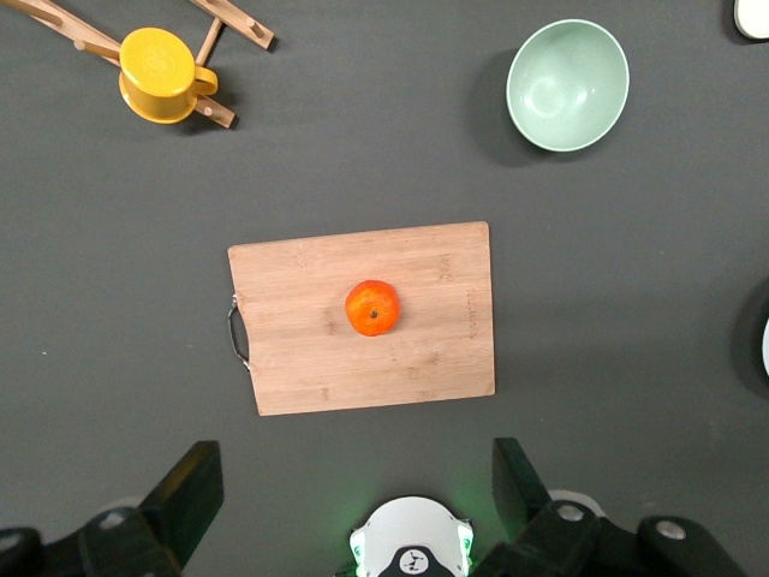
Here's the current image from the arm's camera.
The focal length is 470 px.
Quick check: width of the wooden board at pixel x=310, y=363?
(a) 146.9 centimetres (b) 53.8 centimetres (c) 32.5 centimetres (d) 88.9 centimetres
c

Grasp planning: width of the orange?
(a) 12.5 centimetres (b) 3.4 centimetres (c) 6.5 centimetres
c

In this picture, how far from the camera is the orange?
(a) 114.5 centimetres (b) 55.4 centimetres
b

